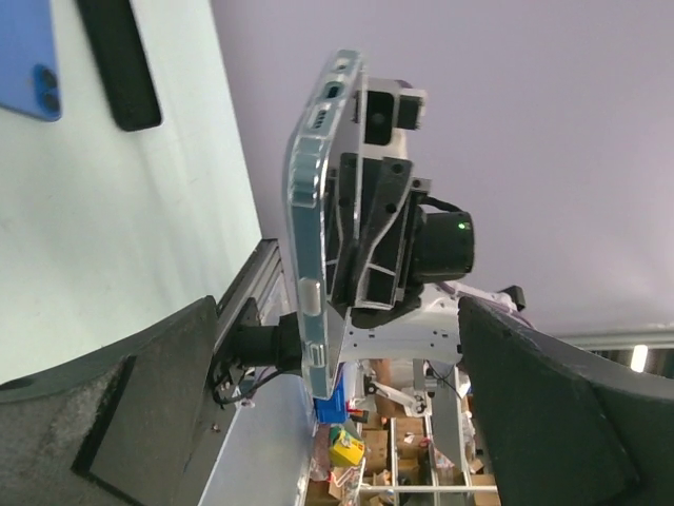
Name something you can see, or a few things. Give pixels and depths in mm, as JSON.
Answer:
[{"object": "black slab", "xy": [122, 59], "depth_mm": 403}, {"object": "blue phone", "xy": [26, 64], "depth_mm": 298}]

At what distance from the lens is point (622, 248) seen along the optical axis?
0.846 metres

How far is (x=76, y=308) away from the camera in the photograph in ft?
1.098

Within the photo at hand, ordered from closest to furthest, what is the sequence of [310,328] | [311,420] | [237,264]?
[310,328], [237,264], [311,420]

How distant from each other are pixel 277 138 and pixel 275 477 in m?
0.650

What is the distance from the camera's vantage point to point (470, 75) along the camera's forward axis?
0.721 m

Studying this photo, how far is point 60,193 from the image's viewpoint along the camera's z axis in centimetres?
32.7

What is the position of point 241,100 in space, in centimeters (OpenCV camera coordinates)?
(-18.6, -29.2, 76.9)

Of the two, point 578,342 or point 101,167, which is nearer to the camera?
point 101,167

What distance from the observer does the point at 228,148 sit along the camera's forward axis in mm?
680

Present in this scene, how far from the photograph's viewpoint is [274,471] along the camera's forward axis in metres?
0.776

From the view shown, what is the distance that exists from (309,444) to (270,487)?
12.59 inches

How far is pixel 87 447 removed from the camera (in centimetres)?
7.3

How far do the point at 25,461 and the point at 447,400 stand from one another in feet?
3.919

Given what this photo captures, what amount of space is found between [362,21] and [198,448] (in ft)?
2.291

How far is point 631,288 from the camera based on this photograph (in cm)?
88.6

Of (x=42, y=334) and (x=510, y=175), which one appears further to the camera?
(x=510, y=175)

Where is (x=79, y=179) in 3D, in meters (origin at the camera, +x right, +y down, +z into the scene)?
(-0.223, -0.065, 0.349)
